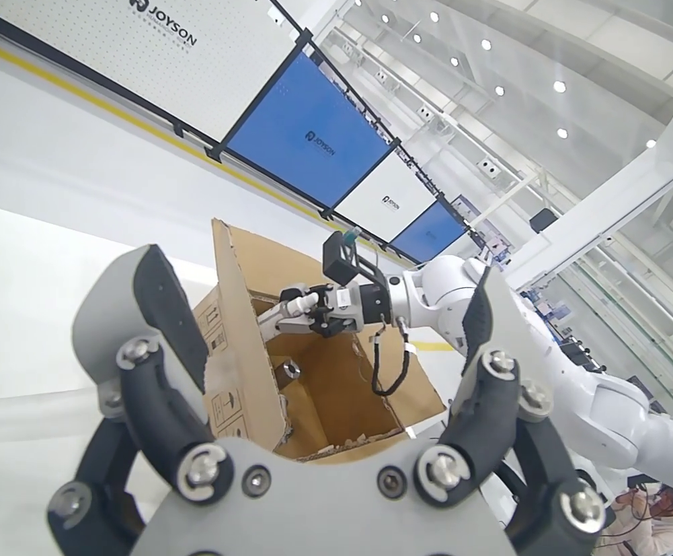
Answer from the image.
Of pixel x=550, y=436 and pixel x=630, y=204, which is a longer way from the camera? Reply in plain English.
Pixel x=630, y=204 is further.
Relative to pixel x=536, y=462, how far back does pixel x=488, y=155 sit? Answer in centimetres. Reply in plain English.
Something like 635 centimeters.
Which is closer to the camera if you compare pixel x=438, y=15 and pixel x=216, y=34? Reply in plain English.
Pixel x=216, y=34 is closer.
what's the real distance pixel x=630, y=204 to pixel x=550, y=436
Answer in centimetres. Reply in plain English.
I get 615 centimeters.
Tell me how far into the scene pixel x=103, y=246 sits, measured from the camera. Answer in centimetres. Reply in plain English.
Its depth is about 52 centimeters.
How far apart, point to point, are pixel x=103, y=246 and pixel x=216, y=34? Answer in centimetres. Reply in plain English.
My estimate is 207 centimeters.
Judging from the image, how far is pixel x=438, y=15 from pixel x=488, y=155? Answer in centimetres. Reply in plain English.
I get 286 centimeters.
